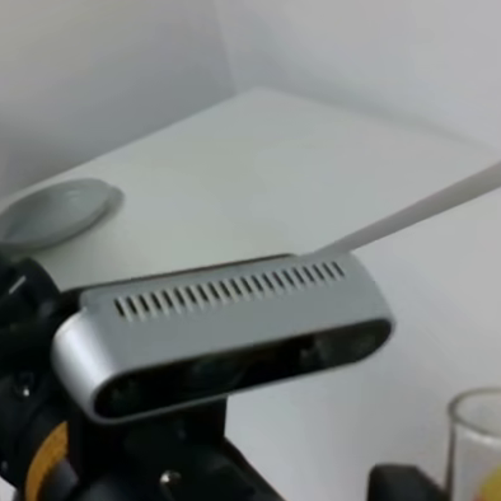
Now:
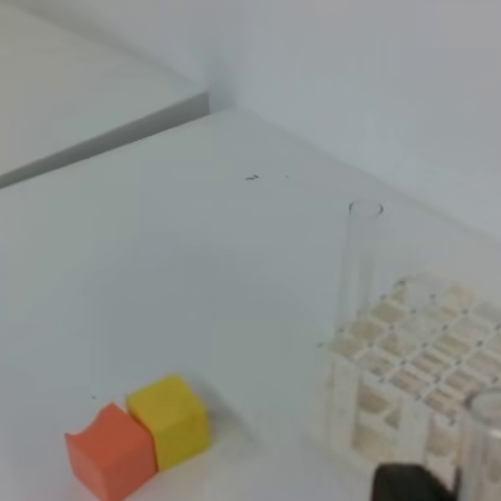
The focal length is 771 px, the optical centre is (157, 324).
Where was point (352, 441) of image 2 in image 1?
out of view
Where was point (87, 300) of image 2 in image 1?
[412, 370]
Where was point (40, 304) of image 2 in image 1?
[363, 375]
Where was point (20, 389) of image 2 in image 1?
[353, 459]
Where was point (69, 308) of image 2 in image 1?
[394, 378]
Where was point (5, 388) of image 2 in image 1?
[337, 457]
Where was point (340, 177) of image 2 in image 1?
out of view
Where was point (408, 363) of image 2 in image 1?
out of view
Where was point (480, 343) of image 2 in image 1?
out of view
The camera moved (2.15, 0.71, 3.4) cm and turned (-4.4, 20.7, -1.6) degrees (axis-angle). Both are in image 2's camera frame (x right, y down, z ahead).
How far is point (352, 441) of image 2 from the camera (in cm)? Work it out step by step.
Same point in image 1: out of view, so can't triangulate
Depth ≈ 37.7 cm
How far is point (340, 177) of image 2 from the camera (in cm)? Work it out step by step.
Same point in image 1: out of view, so can't triangulate
Depth ≈ 59.8 cm
